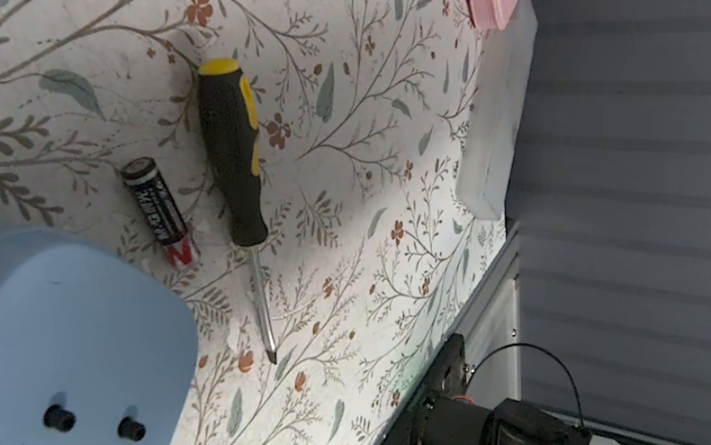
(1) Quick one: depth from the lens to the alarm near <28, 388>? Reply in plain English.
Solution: I'd estimate 173 millimetres.
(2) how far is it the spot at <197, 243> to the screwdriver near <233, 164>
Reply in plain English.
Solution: About 39 millimetres.
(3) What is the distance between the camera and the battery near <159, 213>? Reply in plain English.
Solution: It's 245 millimetres away.
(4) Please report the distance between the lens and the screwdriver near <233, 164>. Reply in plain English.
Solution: 268 millimetres or so.
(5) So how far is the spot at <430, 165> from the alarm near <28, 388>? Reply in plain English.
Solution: Best guess: 370 millimetres.
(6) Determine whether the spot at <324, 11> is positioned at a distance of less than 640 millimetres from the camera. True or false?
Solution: true
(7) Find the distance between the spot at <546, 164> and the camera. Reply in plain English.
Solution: The spot at <546, 164> sits about 694 millimetres away.
